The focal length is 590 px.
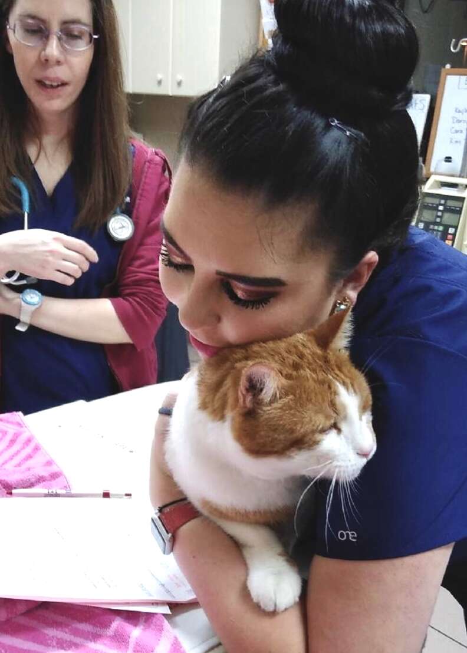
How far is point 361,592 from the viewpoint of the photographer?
0.60m

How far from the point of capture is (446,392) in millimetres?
611

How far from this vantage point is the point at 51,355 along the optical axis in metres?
1.41

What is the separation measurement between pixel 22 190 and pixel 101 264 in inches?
9.6

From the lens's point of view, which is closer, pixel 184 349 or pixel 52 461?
pixel 52 461

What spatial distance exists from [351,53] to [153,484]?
0.63m

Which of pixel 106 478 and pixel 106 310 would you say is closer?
pixel 106 478

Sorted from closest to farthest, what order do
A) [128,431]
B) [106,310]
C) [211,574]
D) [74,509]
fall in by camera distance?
[211,574]
[74,509]
[128,431]
[106,310]

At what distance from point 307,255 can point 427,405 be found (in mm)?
201

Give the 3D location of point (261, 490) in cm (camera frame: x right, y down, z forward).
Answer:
(4, 22, 78)

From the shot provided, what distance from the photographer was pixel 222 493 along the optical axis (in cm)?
78

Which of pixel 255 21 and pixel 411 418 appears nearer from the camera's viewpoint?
pixel 411 418

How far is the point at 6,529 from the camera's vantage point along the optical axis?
841 millimetres

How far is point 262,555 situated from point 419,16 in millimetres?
1985

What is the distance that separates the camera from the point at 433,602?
2.04 ft

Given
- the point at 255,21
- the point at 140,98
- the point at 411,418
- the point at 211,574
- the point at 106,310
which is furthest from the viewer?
the point at 140,98

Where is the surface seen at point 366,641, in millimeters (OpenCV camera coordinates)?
(135, 320, 601)

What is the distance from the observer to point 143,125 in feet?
12.9

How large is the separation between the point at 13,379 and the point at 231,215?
99cm

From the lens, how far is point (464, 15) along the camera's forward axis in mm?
2398

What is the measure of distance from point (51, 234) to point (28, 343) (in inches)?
11.0

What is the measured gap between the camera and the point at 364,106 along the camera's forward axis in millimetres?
635

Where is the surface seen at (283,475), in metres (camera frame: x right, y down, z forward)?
(0.06, 0.19, 0.75)
